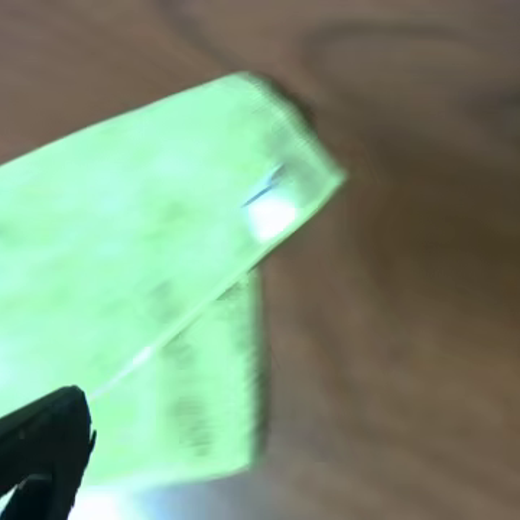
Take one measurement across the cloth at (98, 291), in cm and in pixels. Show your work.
Real span ≈ 19.1 cm
Edge pixels: (98, 124), (98, 483)
Span in pixels = 483 - 124 = 359 px
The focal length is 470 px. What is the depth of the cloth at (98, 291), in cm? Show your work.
Depth = focal length * real span / span in pixels = 470 * 19.1 / 359 = 25.0 cm
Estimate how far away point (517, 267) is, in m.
0.255
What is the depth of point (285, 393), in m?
0.243
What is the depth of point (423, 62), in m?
0.272
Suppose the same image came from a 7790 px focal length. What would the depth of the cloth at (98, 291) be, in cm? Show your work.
Depth = focal length * real span / span in pixels = 7790 * 19.1 / 359 = 414.5 cm
